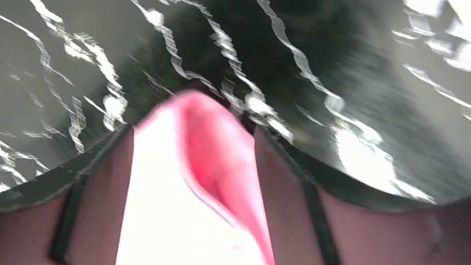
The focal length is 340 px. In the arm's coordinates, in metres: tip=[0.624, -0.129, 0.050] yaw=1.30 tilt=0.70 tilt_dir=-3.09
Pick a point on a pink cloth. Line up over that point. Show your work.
Pink cloth: at (194, 236)
Spot straight below the gripper: (210, 112)
Error right in the image ≈ -0.010 m
Error up in the image ≈ -0.077 m
Image right, in the arm's axes = (cos(yaw), sin(yaw)) = (cos(1.30), sin(1.30)) = (0.267, 0.964)
Image up, in the arm's axes = (-sin(yaw), cos(yaw)) = (-0.964, 0.267)
Move = error right × image right + error up × image up = -0.010 × (0.267, 0.964) + (-0.077) × (-0.964, 0.267) = (0.072, -0.030) m
New position = tip + move = (0.624, -0.129) + (0.072, -0.030) = (0.696, -0.159) m
Distance to move = √(0.072² + (-0.030)²) = 0.078 m
Already lined up (within 0.02 m)? 0.078 ≥ 0.02, so no
